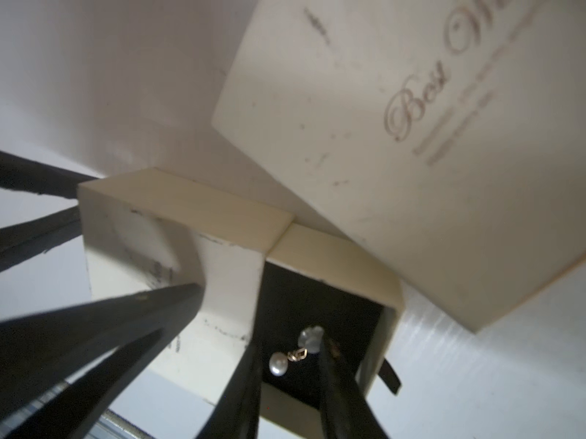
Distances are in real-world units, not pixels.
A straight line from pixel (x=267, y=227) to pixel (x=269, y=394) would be 71 mm long.
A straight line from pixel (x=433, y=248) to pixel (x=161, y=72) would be 115 mm long.
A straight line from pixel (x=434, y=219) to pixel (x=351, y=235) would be 20 mm long.
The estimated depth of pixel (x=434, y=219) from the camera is 61 mm.
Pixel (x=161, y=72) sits 99 mm from the camera.
